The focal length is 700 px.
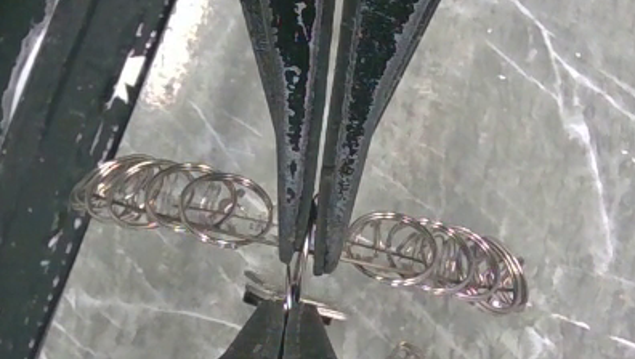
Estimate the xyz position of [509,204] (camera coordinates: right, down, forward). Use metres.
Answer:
(0.120, 0.016, 0.438)

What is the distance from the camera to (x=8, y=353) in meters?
0.424

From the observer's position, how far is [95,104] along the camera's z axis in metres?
0.431

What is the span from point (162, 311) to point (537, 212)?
9.58 inches

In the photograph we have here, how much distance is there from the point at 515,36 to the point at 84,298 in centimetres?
31.5

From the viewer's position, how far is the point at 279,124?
0.132 m

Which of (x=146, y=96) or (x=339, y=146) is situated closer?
(x=339, y=146)

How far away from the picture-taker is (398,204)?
1.430 ft

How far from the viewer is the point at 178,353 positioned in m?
0.428

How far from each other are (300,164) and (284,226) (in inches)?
0.56

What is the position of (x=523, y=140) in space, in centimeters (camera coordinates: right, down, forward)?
(12.9, -2.4, 43.9)

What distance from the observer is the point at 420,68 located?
43.9 cm

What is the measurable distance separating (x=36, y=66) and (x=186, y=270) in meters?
0.154

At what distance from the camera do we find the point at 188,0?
43.7 cm

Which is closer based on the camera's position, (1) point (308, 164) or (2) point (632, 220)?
(1) point (308, 164)

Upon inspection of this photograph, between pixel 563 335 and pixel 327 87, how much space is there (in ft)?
1.188

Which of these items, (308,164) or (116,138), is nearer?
(308,164)

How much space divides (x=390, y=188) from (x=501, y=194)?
70 millimetres

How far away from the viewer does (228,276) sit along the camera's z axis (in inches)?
16.95

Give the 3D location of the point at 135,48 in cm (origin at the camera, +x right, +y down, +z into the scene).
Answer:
(-11.2, -8.0, 43.4)

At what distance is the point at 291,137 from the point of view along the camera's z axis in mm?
132
